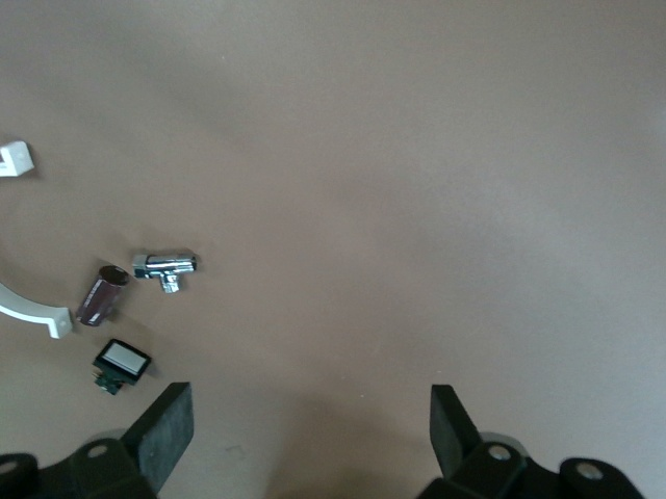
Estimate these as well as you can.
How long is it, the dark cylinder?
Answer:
It's 2.6 inches long.
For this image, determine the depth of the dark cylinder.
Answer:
Estimated at 15.8 inches.
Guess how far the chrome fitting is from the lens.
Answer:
Roughly 15.6 inches from the viewpoint.
